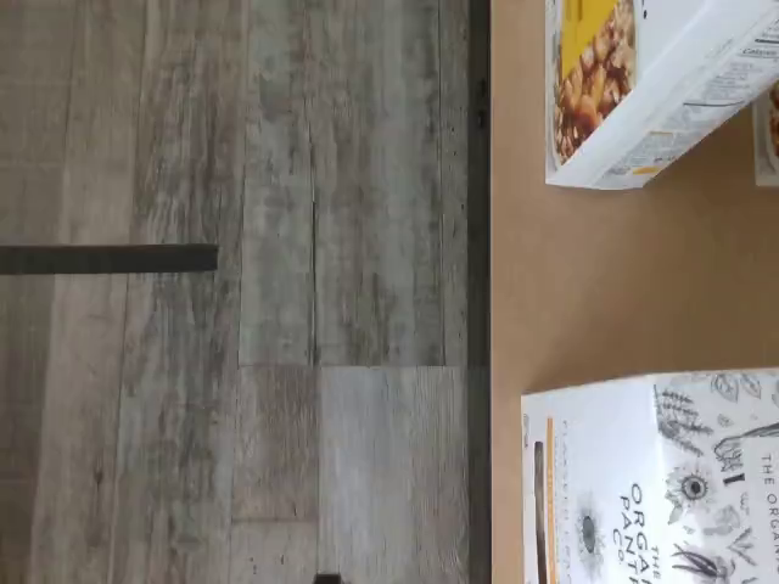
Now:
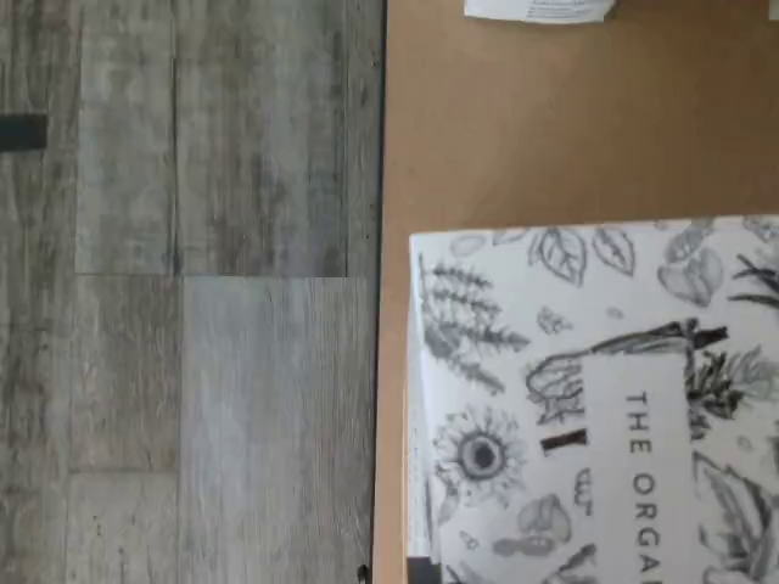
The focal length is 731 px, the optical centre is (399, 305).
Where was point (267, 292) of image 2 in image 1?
[384, 378]
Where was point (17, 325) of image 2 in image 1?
[192, 405]
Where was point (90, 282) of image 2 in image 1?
[251, 372]
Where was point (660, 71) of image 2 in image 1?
[682, 221]
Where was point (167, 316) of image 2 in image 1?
[308, 397]
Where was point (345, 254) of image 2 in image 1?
[442, 349]
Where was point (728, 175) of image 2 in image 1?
[734, 294]
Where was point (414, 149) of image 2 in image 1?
[513, 275]
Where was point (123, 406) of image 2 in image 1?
[275, 469]
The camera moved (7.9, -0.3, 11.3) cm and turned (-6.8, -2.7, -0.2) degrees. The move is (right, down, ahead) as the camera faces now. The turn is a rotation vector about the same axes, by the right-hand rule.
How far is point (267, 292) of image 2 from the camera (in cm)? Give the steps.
In image 1: (384, 378)
Lens distortion: small
Without the rotation = (384, 378) rotated by (6.8, 2.7, 0.2) degrees = (418, 291)
Shift in x = 418 - 267 = 151 px
Pixels from centre = 418 - 399 = 19 px
Depth = (focal length * move right - pixels from centre * move ahead) / shift = (731 * 7.9 - 19 * 11.3) / 151 = (5774.9 - 214.7) / 151 = 5560.2 / 151 = 36.8 cm
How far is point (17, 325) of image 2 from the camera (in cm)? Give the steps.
In image 1: (192, 405)
Lens distortion: small
Without the rotation = (192, 405) rotated by (6.8, 2.7, 0.2) degrees = (230, 316)
Shift in x = 230 - 17 = 213 px
Pixels from centre = 230 - 399 = -169 px
Depth = (focal length * move right - pixels from centre * move ahead) / shift = (731 * 7.9 - (-169) * 11.3) / 213 = (5774.9 - (-1909.7)) / 213 = 7684.6 / 213 = 36.1 cm
